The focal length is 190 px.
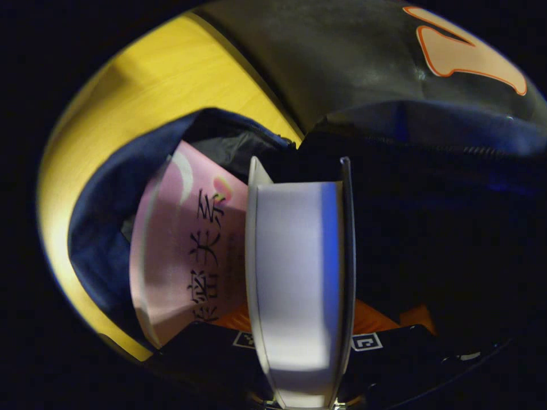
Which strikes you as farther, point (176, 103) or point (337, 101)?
point (337, 101)

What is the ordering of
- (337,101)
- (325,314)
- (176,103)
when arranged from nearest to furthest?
1. (325,314)
2. (176,103)
3. (337,101)

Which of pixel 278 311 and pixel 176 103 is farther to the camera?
pixel 176 103

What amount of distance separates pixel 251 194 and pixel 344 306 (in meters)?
0.066

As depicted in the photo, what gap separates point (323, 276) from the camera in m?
0.064

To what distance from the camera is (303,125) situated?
40.1 cm

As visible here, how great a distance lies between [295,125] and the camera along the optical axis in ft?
1.332

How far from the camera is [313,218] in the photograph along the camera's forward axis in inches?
2.78

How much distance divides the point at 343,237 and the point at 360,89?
341 millimetres

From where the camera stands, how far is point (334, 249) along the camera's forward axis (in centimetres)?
6.6

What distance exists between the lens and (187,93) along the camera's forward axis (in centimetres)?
19.5

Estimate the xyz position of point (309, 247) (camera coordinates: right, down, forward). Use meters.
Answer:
(0.014, 0.019, 0.068)

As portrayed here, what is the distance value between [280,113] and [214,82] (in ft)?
0.588

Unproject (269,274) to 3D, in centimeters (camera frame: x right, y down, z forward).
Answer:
(-0.3, 3.2, 6.9)

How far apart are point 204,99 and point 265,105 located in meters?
0.148

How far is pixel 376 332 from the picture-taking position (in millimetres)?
56

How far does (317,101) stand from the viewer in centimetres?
31.7

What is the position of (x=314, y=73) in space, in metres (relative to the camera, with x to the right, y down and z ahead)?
(0.059, -0.282, 0.252)

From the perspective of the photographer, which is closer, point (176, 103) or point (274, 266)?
point (274, 266)

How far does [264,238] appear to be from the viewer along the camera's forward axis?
0.242 feet

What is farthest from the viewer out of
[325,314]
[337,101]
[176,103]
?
[337,101]
